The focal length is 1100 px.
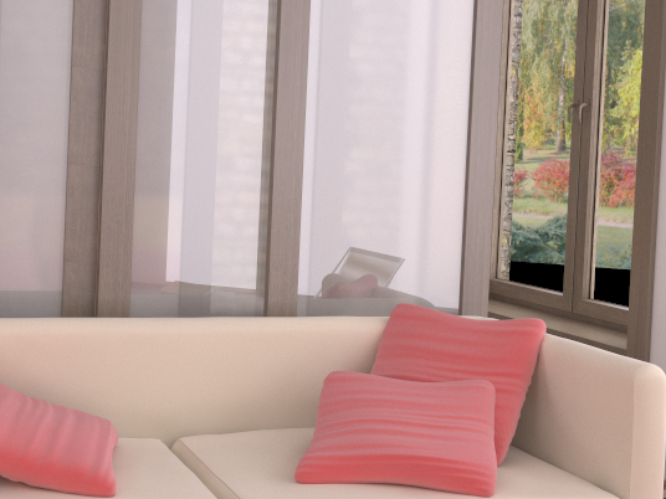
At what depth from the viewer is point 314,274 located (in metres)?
3.58

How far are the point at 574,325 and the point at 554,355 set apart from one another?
7.97 ft

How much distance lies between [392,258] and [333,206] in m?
0.27

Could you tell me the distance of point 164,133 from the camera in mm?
3394

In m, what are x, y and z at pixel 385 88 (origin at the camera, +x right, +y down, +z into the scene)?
(0.17, -0.53, 3.62)

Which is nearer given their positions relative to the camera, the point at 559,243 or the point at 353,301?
the point at 353,301

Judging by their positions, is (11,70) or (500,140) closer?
(11,70)

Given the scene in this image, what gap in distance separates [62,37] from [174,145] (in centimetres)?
48

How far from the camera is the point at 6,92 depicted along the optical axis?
324 cm

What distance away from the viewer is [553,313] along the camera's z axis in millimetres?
5938

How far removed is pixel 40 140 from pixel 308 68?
2.88 feet

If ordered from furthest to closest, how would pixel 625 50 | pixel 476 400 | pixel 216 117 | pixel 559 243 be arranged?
pixel 559 243 → pixel 625 50 → pixel 216 117 → pixel 476 400

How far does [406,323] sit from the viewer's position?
3359 mm

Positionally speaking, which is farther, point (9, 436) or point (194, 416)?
point (194, 416)

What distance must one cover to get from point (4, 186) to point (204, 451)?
1010 millimetres

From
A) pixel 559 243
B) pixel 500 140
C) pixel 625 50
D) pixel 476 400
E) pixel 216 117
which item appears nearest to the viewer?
pixel 476 400

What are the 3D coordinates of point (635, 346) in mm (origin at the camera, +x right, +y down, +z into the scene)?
(1263, 405, 4760)

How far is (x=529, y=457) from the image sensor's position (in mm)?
3165

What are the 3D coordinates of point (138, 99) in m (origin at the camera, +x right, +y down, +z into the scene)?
(-0.60, -0.46, 3.35)

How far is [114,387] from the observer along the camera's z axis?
3.10 m

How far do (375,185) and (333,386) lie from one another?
820 millimetres

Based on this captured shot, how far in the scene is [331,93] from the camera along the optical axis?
11.6ft

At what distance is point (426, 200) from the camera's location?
3715 millimetres
